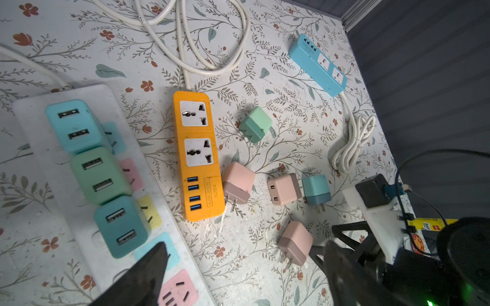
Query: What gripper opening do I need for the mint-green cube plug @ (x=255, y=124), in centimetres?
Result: About 5.1 centimetres.
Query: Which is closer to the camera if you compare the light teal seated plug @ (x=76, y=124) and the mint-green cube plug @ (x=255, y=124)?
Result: The light teal seated plug.
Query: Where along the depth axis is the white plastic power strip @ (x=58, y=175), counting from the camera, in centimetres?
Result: About 15.9 centimetres.
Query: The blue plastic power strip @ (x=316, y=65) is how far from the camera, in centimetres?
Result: About 39.8 centimetres.
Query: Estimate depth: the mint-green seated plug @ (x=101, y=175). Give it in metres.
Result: About 0.137 metres.
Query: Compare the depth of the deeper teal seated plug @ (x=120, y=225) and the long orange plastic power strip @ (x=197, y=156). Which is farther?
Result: The long orange plastic power strip.
